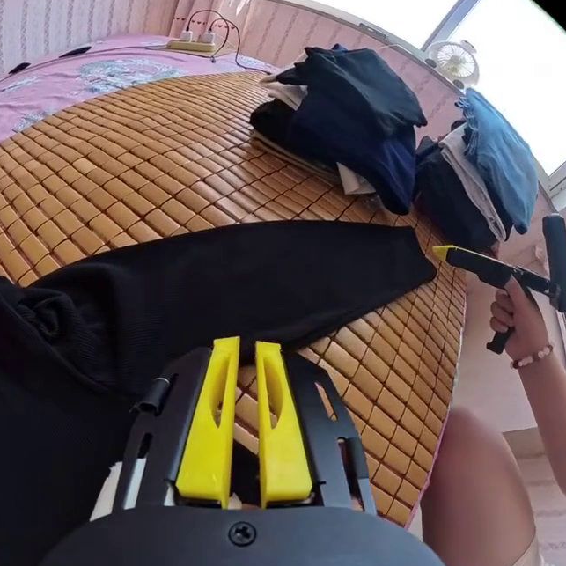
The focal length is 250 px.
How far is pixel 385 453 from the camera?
0.676 ft

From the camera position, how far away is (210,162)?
12.87 inches

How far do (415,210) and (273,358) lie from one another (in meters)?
0.53

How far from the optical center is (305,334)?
230mm

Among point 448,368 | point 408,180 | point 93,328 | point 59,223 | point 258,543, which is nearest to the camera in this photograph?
point 258,543

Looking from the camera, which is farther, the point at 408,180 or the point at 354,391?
the point at 408,180

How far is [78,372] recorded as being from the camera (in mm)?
133

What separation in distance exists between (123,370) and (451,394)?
0.40m

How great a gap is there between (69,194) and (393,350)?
0.43 m

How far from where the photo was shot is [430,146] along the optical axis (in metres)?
0.43

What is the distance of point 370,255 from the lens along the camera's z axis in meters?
0.34

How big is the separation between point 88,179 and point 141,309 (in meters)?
0.21

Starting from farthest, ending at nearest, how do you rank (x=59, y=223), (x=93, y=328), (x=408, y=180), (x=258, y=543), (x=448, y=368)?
1. (x=408, y=180)
2. (x=448, y=368)
3. (x=59, y=223)
4. (x=93, y=328)
5. (x=258, y=543)

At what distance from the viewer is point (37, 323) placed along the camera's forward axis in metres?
0.13

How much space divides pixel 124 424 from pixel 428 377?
0.34 meters

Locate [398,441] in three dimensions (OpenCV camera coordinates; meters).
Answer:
(0.132, 0.162, 0.218)

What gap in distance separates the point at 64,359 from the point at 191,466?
15.6 cm

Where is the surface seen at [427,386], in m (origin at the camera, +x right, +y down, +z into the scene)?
(0.190, 0.121, 0.273)

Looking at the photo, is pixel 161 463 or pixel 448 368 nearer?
pixel 161 463

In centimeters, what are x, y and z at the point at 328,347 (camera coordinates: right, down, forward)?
(4.7, 6.3, 24.2)

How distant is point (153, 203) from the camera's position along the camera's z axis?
0.835ft

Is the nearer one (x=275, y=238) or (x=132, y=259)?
(x=132, y=259)

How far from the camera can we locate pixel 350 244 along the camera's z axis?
0.33 m
